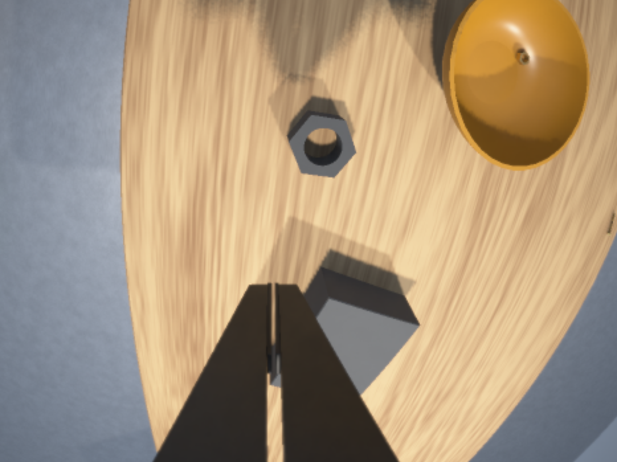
Along the viewing direction, how far away is the nut at <334, 156>?

Around 23.9 centimeters.

Compute the depth of the bowl at <509, 90> in camera coordinates.

Around 23.7 centimeters.

Is the box at <358, 324> at a shallower depth than point <211, 350>? Return a boolean.

True

Determine whether point <212, 306> or point <534, 164> is closer to the camera.

Point <534, 164>.

Is point <528, 110> less than 10 centimeters away from where the picture was taken? Return a boolean.

False

camera to point <205, 58> distance pls

Around 21.1 centimeters.

the depth at point <155, 32>?

Around 19.7 centimeters.

Give the 3D distance separating the nut at <334, 156> and the bowl at <509, 90>.

Around 14.9 centimeters.

